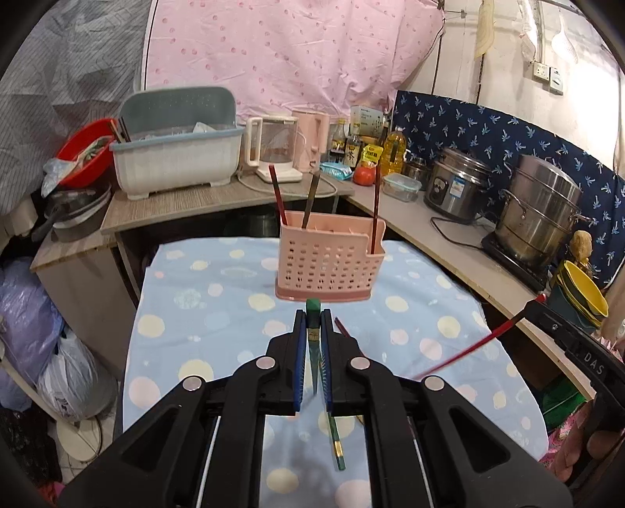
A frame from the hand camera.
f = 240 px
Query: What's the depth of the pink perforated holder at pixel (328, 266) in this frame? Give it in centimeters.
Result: 39.7
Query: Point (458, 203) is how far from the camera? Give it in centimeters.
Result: 78.4
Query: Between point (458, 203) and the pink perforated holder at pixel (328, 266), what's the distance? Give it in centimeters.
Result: 69.1
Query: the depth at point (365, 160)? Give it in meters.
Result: 1.085
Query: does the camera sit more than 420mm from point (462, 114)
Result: yes
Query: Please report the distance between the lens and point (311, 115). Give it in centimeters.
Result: 77.9
